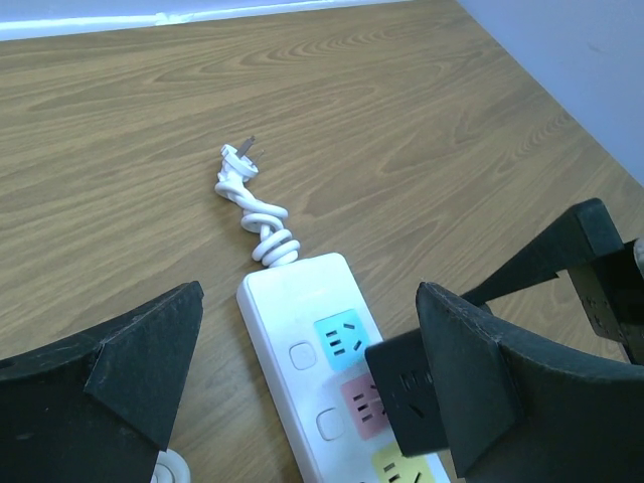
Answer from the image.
### How far does pixel (37, 153) lie from the point of view of this shot in millimetres?
266 millimetres

### farther from camera: pixel (413, 411) or pixel (261, 458)?
pixel (261, 458)

### nearer the camera? pixel (367, 166) or pixel (483, 377)
pixel (483, 377)

### Is it pixel (413, 173) or pixel (197, 435) that's closer to the camera?
pixel (197, 435)

### Pixel (413, 411) to pixel (197, 435), how far in millimetres?
122 millimetres

